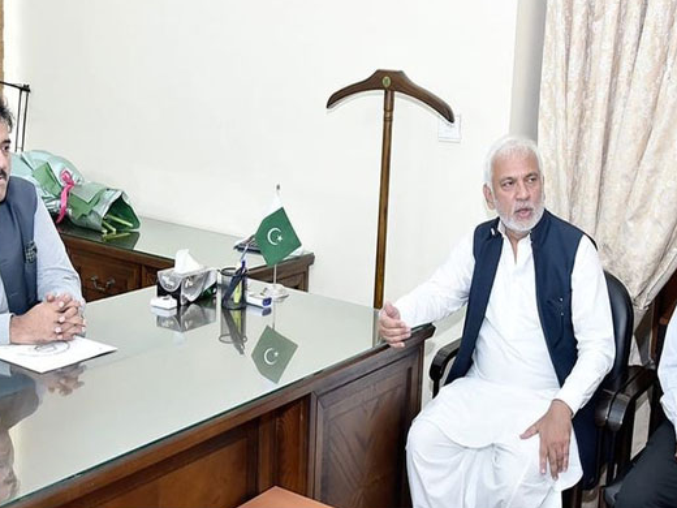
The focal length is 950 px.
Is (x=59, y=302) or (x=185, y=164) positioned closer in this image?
(x=59, y=302)

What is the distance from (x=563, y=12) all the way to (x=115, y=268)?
1.96 meters

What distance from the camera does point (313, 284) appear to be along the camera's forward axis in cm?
381

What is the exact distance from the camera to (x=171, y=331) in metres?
2.60

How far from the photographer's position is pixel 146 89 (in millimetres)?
4236

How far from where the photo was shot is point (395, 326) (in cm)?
269

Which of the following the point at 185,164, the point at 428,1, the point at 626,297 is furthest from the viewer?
the point at 185,164

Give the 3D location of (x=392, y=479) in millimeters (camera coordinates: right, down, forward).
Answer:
(161, 674, 2824)

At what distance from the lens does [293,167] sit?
3.77 m

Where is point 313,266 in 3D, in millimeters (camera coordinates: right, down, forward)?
(-101, 49, 3785)

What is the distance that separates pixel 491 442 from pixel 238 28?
6.84 feet

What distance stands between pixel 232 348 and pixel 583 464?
1013 millimetres

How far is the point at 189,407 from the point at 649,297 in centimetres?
164

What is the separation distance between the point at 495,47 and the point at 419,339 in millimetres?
1028

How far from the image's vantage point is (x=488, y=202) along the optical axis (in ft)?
9.30

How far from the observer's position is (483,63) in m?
3.16

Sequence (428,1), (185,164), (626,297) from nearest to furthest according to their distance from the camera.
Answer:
(626,297) → (428,1) → (185,164)

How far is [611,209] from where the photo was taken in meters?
3.03

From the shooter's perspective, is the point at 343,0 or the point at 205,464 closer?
the point at 205,464

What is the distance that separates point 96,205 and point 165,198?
0.38 metres

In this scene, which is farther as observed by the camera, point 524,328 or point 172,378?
point 524,328

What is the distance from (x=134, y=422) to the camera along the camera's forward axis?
6.51 feet

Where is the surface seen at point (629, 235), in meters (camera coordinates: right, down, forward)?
(0.92, -0.06, 2.98)
